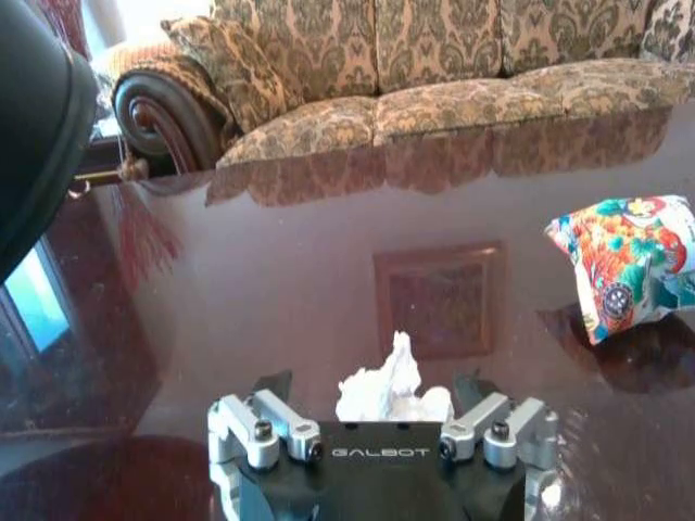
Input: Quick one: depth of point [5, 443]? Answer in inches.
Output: around 10.8 inches
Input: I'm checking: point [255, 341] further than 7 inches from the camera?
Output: yep
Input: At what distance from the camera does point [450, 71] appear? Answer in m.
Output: around 1.545 meters
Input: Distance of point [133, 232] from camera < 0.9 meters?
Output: yep
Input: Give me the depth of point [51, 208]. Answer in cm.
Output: around 22.3 centimeters
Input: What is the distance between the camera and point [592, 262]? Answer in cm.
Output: around 27.4 centimeters
